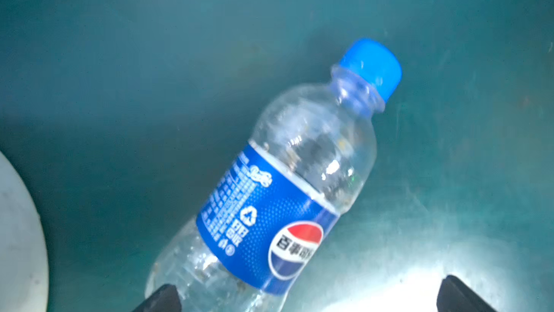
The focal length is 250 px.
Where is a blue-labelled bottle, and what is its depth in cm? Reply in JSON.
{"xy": [235, 258], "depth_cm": 10.0}
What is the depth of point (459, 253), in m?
0.149
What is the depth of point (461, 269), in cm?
14.9
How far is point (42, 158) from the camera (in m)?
0.160
